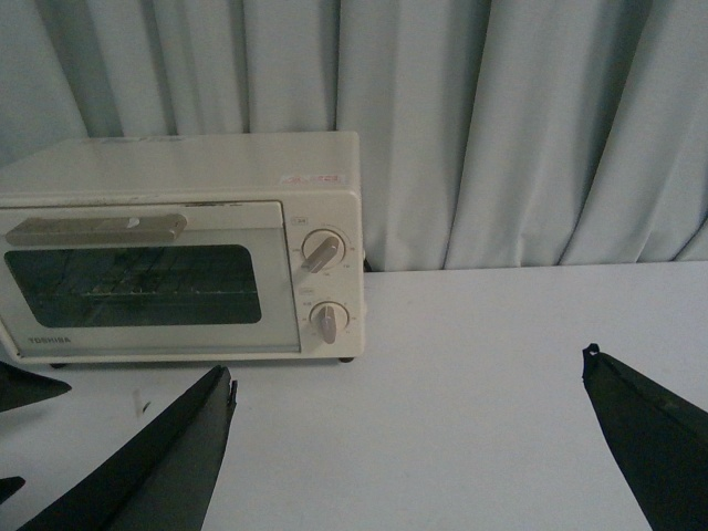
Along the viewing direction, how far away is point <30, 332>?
Looks like 42.6cm.
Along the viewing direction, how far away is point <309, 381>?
Looks like 45.5cm.
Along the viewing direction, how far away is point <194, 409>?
Looks like 8.2cm.
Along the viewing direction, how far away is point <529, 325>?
Looks like 52.6cm.
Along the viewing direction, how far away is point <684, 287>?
Looks like 59.0cm.
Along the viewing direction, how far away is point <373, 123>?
Looks like 51.2cm.
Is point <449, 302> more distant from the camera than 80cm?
no
